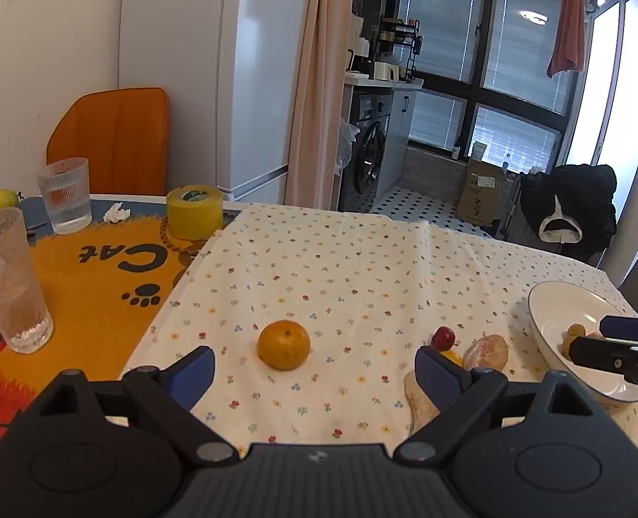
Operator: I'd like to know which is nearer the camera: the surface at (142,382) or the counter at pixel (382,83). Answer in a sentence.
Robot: The surface at (142,382) is in front.
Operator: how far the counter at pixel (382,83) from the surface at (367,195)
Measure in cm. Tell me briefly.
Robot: Roughly 70.9 cm.
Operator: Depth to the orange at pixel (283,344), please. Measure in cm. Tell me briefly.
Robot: Close to 26.9 cm.
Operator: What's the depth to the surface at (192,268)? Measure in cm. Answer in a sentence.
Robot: It's 37.3 cm away.
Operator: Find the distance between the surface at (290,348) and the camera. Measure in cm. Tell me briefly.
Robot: Maybe 27.0 cm.
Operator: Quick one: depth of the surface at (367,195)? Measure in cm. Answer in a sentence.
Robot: I'd estimate 212.0 cm.
